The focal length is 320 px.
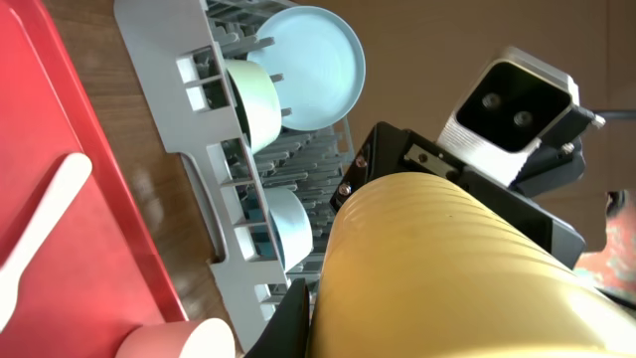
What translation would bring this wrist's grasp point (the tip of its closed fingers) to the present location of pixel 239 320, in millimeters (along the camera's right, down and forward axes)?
(-105, 156, 339)

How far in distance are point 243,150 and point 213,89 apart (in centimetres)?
6.9

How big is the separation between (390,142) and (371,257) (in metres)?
0.126

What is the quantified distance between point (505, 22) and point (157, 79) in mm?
739

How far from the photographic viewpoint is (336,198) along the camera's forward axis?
0.634 ft

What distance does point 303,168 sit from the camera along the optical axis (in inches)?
22.80

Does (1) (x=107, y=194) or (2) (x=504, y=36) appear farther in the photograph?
(2) (x=504, y=36)

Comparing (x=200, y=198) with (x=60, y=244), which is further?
(x=200, y=198)

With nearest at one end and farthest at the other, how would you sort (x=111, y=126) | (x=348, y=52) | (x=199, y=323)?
(x=199, y=323) → (x=111, y=126) → (x=348, y=52)

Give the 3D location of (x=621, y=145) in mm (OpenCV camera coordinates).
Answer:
(685, -78, 721)

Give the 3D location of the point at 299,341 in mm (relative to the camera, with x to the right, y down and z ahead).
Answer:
(-4, 32, 63)

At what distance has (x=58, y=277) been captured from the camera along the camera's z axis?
0.249 m

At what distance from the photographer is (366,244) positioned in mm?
73

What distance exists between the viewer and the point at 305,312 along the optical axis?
0.241 ft

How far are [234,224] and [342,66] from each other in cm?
29.2

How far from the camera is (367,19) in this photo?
30.96 inches

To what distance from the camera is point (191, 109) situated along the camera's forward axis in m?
0.342

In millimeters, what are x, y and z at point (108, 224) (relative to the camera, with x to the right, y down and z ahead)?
(-192, 40, 292)

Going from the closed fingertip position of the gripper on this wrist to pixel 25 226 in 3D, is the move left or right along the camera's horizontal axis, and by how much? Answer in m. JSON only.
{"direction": "left", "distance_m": 0.213}

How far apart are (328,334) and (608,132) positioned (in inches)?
36.75

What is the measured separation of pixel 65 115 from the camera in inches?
10.53

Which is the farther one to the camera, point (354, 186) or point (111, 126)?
point (111, 126)

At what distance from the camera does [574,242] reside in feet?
0.512

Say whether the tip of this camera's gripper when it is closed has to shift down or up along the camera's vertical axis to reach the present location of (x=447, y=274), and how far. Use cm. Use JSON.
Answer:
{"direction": "up", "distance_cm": 1.7}

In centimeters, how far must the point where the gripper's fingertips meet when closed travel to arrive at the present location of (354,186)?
10.7

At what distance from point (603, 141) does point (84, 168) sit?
38.00 inches

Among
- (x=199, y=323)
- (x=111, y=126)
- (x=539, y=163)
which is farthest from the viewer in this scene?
(x=111, y=126)
